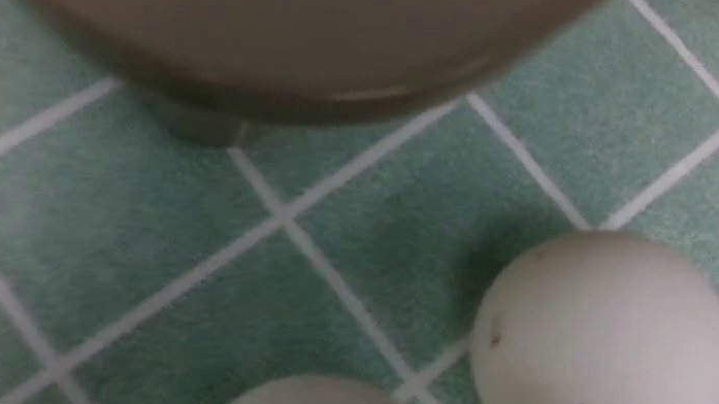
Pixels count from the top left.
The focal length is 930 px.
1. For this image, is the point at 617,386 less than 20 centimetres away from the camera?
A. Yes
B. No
A
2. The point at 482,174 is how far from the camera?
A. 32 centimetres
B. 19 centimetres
B
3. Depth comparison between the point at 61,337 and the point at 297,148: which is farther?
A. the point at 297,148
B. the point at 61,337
A
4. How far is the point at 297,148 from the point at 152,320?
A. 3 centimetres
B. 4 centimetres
B
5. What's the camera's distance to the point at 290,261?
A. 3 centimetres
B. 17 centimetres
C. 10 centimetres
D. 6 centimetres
B
